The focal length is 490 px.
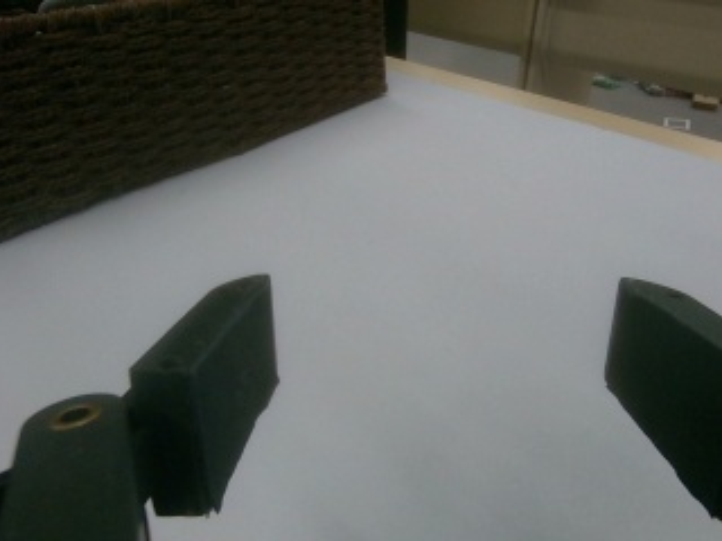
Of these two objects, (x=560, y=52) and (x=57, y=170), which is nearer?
(x=57, y=170)

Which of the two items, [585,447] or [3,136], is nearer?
[585,447]

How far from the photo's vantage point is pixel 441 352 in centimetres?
23.8

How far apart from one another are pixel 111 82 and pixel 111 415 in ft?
1.109

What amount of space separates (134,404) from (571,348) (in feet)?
0.701

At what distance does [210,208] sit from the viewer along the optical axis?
0.356 metres

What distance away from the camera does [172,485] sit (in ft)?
0.234

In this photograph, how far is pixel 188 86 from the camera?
0.373 meters

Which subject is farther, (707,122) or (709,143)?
(707,122)

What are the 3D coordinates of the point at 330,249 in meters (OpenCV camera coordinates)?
(-0.018, -0.013, 0.311)

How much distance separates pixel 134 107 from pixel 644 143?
40.3 centimetres

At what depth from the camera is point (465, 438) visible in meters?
0.201

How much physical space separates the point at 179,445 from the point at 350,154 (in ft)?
1.193

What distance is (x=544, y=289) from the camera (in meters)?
0.268

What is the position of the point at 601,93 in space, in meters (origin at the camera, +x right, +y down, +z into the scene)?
(1.101, -0.812, 2.162)

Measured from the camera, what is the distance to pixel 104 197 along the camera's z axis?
369 mm

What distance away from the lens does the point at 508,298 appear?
0.264 meters
